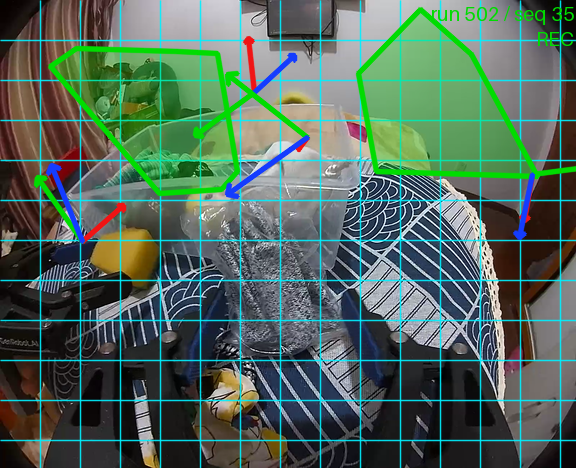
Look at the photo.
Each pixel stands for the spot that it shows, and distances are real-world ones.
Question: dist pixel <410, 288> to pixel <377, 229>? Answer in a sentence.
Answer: The direct distance between pixel <410, 288> and pixel <377, 229> works out to 5.5 cm.

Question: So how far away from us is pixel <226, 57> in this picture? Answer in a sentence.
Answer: In camera coordinates, pixel <226, 57> has a depth of 109.3 cm.

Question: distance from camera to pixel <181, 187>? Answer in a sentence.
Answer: The distance from the camera to pixel <181, 187> is 11.1 cm.

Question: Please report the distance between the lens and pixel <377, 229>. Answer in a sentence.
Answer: The z-distance from the camera to pixel <377, 229> is 15.8 cm.

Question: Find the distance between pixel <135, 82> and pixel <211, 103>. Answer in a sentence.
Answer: The distance of pixel <135, 82> from pixel <211, 103> is about 70.3 cm.

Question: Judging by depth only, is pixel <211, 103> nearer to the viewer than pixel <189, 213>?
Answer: no

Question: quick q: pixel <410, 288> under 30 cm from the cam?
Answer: yes

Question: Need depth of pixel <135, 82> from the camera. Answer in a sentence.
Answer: The z-distance from the camera to pixel <135, 82> is 112.3 cm.

